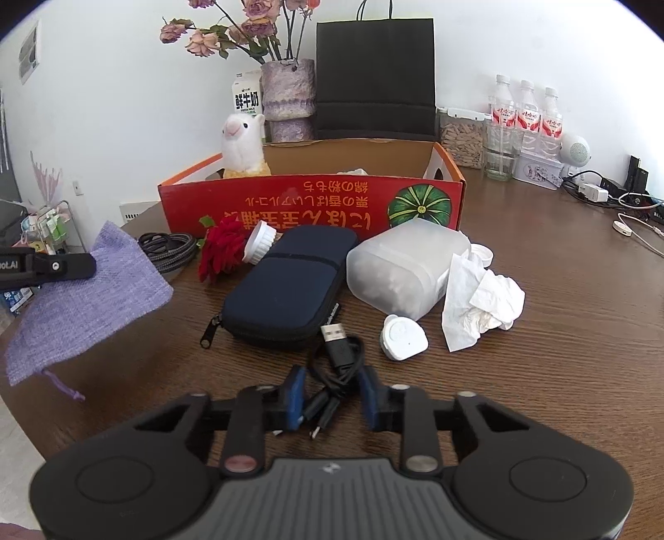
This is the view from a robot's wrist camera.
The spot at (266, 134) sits 68.1 cm from the camera.
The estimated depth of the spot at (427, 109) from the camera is 51.4 cm.
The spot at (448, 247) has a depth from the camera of 21.5 cm.
